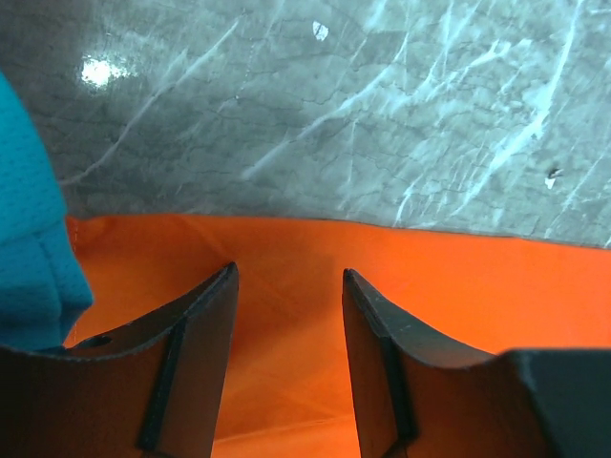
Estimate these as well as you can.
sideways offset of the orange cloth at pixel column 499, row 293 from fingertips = right: 13 cm
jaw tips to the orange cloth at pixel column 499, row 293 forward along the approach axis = 4 cm
